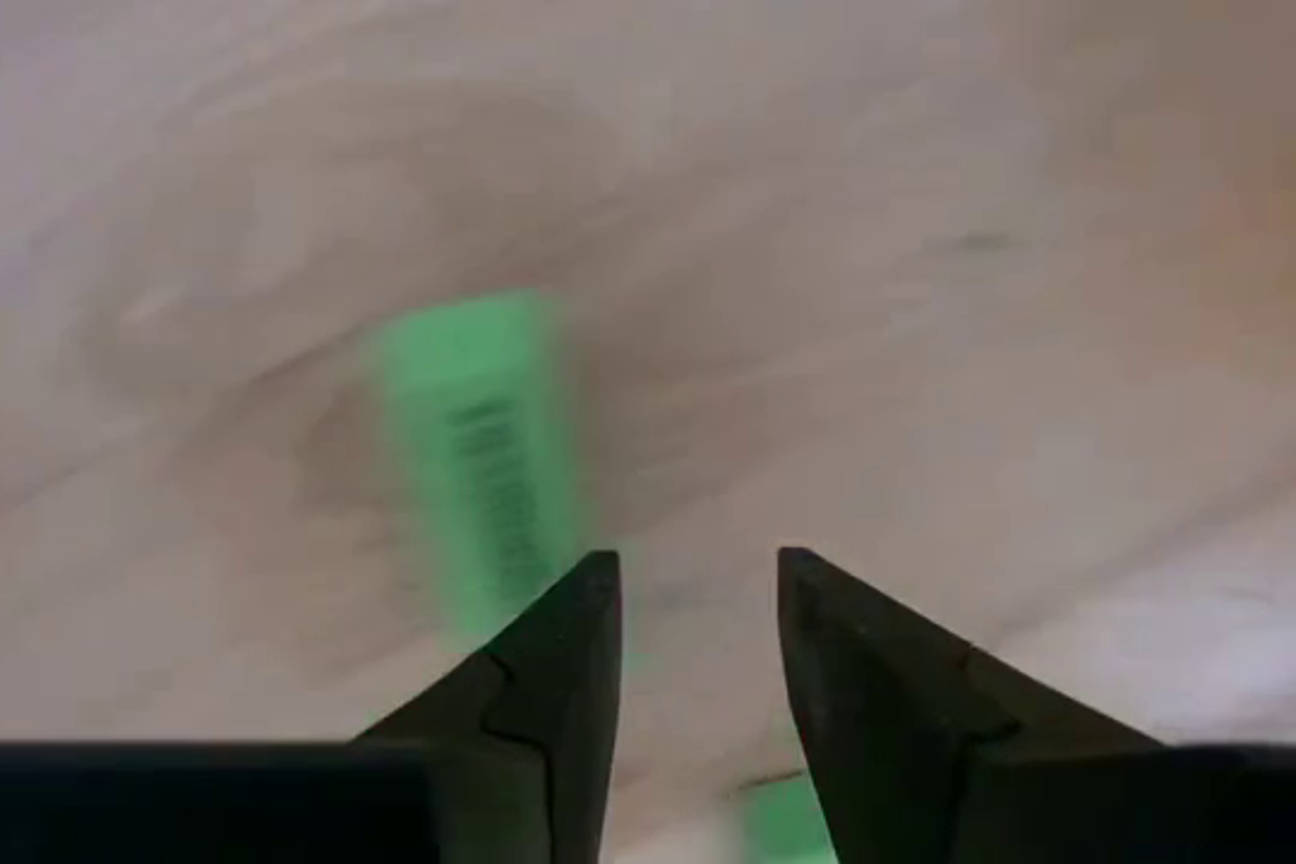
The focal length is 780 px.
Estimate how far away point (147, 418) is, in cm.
11.2
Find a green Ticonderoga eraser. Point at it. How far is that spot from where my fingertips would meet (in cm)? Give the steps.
Where the fingertips would meet: at (693, 578), depth ≈ 11.0 cm
Green Ticonderoga eraser: at (478, 423), depth ≈ 11.9 cm
Forward = object depth - fingertip depth = 11.9 - 11.0 = 0.9 cm
Right of the fingertips ≈ -3.2 cm
Down from the fingertips ≈ -2.2 cm
Total distance = √(forward² + right² + down²) = √(0.9² + (-3.2)² + (-2.2)²) = 4.0 cm
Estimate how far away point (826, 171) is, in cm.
11.6
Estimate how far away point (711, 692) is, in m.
0.141
